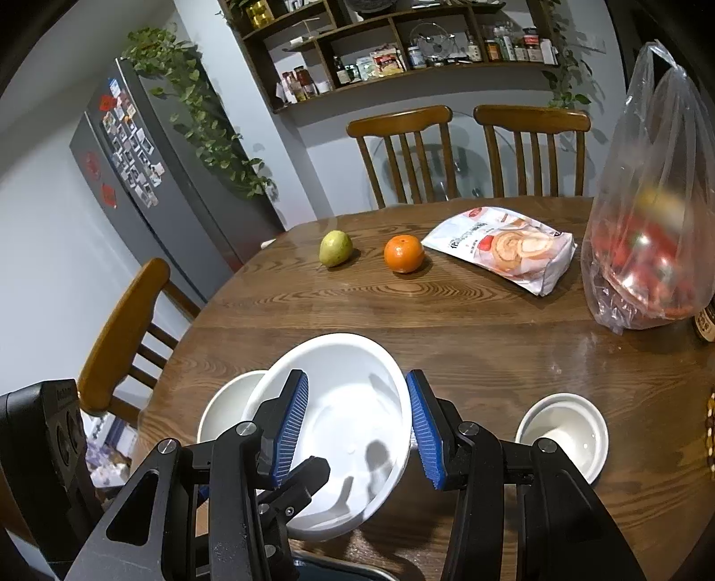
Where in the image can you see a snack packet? (505, 248)
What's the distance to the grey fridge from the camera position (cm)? 87.0 centimetres
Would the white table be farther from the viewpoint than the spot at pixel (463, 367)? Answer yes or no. white table not visible
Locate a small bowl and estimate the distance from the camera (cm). (568, 429), 17.1 centimetres
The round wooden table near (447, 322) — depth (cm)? 32.9 centimetres
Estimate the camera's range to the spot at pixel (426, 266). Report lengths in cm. 41.3 centimetres
